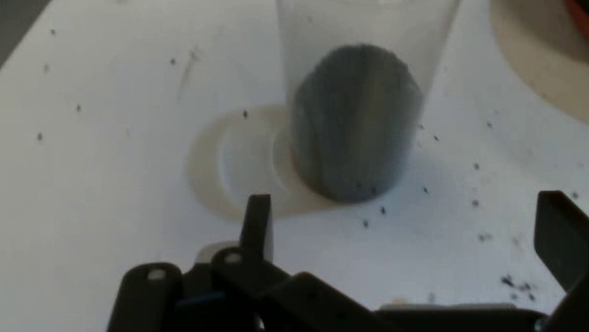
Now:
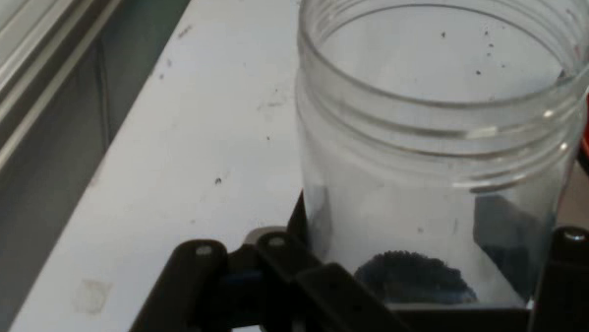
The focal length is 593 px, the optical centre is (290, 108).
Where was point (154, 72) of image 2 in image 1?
out of view
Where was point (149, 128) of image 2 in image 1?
out of view
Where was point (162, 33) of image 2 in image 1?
out of view
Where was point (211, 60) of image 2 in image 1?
out of view
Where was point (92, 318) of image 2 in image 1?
[120, 7]
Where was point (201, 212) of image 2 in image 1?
out of view
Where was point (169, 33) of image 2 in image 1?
out of view
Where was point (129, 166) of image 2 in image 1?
out of view
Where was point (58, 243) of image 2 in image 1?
out of view
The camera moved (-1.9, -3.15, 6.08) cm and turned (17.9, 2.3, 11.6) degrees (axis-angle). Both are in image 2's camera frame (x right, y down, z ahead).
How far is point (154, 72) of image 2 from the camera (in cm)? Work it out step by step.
Match in image 1: out of view, so can't triangulate
Estimated depth ≈ 46.1 cm
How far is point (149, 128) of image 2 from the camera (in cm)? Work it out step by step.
Match in image 1: out of view, so can't triangulate
Estimated depth ≈ 41.8 cm
